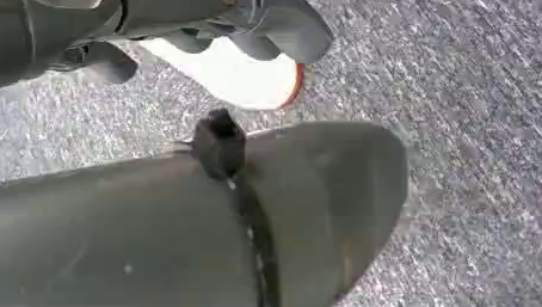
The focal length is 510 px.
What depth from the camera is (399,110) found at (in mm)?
639

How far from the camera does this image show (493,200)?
0.582m

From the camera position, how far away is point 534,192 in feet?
1.832

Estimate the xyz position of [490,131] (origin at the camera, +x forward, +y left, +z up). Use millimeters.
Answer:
(582, -230, 22)

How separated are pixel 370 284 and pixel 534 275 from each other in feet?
0.620

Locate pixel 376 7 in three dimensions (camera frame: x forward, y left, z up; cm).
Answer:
(64.9, -12.4, 17.5)

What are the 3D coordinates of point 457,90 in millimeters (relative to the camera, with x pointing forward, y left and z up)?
(599, -202, 69)

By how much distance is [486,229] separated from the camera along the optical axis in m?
0.588

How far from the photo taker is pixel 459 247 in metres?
0.607

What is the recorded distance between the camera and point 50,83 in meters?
1.052

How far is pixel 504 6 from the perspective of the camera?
1.869ft

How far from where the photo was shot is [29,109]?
3.644 ft

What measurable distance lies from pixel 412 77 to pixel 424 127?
0.060 meters

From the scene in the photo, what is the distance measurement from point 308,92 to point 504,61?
0.772ft

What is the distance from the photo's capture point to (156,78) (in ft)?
2.837

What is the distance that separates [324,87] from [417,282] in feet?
0.889
